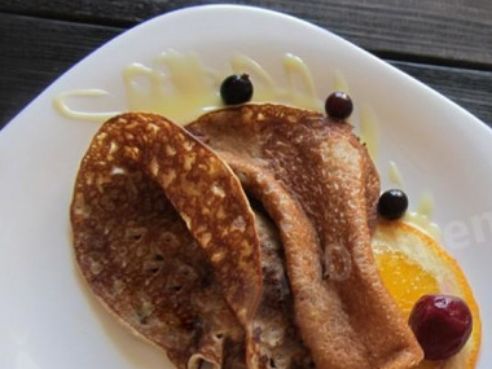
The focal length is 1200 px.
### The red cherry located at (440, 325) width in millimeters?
23mm

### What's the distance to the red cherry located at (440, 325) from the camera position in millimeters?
448mm

